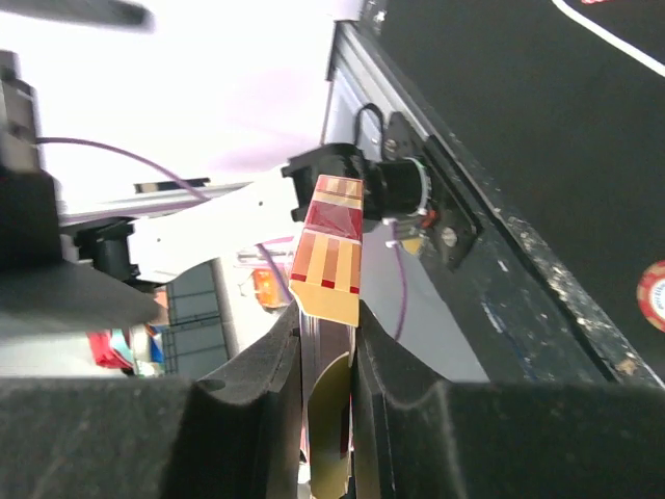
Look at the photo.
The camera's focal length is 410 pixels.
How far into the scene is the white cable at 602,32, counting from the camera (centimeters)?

25

